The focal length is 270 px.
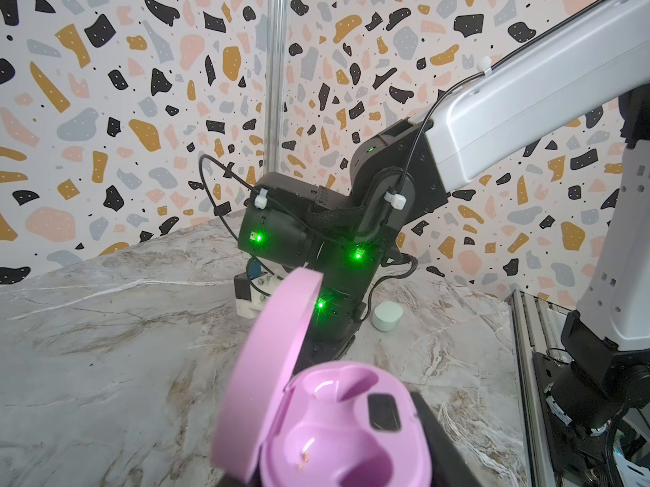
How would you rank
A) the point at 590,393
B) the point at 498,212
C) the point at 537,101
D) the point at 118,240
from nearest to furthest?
the point at 537,101, the point at 590,393, the point at 118,240, the point at 498,212

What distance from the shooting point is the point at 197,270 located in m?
0.521

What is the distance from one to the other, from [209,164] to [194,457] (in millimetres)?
583

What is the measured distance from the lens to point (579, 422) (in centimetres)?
31.7

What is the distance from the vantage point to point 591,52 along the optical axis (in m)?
0.168

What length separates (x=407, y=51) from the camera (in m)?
0.608

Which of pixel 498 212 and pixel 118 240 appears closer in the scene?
pixel 118 240

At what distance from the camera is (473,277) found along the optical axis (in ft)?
2.221

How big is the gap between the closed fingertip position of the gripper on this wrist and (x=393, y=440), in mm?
34

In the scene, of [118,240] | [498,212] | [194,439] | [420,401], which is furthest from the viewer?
[498,212]

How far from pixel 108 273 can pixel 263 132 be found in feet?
1.661

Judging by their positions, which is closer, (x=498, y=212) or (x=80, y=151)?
(x=80, y=151)

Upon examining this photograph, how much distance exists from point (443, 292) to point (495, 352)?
0.159m

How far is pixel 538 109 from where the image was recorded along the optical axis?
7.17 inches

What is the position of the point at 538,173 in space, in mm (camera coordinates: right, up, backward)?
(456, 139, -553)

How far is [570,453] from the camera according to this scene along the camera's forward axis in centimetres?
29.4

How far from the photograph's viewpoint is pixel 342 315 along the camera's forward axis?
0.253m

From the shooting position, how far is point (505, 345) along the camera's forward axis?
45.7cm

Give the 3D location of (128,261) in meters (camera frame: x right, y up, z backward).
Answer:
(-0.348, -0.032, -0.515)

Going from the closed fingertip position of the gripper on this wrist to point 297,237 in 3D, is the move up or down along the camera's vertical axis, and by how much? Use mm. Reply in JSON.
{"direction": "up", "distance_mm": 59}

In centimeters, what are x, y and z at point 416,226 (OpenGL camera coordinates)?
(24.5, 4.0, -71.0)

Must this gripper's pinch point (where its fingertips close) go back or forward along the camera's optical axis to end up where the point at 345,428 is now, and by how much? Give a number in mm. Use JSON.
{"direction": "back", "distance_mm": 26}

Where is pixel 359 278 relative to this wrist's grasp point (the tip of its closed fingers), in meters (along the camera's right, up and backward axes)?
(0.025, 0.026, -0.147)

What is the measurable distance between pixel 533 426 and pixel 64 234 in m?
0.766

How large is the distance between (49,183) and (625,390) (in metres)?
0.817

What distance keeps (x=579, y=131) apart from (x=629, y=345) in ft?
1.411

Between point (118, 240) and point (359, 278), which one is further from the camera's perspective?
point (118, 240)
